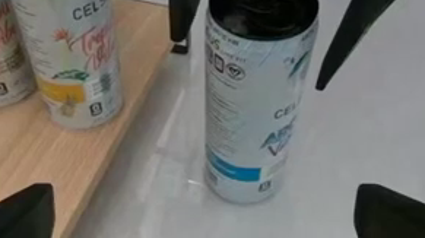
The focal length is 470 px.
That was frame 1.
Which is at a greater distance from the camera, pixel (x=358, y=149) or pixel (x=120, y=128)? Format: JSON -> {"answer": "pixel (x=358, y=149)"}
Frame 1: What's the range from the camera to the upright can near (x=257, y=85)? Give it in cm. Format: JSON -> {"answer_cm": 24.4}
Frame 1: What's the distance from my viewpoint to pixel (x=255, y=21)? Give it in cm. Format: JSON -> {"answer_cm": 23.4}
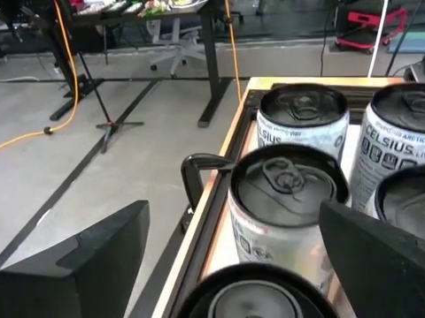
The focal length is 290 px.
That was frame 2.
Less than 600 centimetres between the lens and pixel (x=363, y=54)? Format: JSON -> {"answer": true}
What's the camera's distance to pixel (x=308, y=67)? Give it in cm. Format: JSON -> {"answer_cm": 251.4}
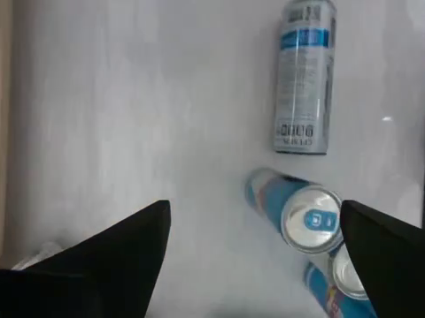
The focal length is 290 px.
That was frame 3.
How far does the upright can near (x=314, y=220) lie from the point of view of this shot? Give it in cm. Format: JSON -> {"answer_cm": 20.3}
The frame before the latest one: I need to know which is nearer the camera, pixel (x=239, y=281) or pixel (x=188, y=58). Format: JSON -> {"answer": "pixel (x=239, y=281)"}
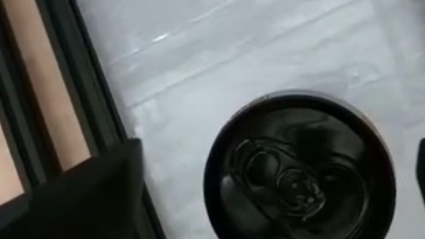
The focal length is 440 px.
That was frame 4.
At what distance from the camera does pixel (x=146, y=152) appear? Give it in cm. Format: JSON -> {"answer_cm": 30.3}
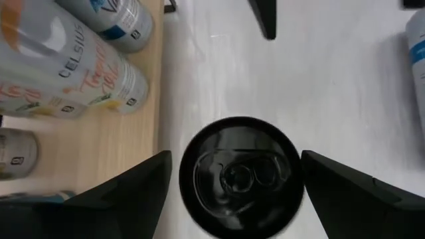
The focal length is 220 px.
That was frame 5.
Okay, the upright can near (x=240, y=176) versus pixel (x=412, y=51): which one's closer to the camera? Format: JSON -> {"answer": "upright can near (x=240, y=176)"}
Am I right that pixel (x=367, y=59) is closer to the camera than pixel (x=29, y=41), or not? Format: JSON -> {"answer": false}
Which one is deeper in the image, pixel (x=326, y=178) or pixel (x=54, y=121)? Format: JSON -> {"answer": "pixel (x=54, y=121)"}
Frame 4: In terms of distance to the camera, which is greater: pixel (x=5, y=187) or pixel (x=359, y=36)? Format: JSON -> {"answer": "pixel (x=5, y=187)"}
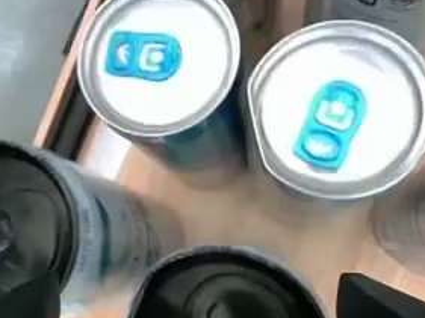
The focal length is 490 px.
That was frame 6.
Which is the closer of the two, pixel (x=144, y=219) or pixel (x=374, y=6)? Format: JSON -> {"answer": "pixel (x=374, y=6)"}
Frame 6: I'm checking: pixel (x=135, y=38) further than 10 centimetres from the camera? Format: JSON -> {"answer": true}
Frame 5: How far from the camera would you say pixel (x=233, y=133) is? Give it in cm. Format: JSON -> {"answer_cm": 9.6}
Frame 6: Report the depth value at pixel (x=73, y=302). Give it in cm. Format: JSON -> {"answer_cm": 13.4}
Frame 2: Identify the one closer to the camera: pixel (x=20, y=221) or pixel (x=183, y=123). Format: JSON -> {"answer": "pixel (x=20, y=221)"}
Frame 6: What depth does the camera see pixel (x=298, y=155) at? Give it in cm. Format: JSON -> {"answer_cm": 14.4}
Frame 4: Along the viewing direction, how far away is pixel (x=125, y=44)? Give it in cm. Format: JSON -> {"answer_cm": 30.2}
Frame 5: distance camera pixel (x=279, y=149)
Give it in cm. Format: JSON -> {"answer_cm": 9.1}
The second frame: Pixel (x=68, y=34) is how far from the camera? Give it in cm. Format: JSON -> {"answer_cm": 194.2}
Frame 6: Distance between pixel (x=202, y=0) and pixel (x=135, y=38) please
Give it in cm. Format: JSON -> {"answer_cm": 2.3}
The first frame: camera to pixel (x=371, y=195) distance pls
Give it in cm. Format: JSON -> {"answer_cm": 10.5}
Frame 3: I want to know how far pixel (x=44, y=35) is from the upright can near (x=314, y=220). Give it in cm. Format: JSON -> {"answer_cm": 31.9}
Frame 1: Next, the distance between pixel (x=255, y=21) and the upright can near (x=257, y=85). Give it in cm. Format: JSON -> {"answer_cm": 3.2}
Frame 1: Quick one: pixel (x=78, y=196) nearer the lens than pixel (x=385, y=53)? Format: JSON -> {"answer": true}
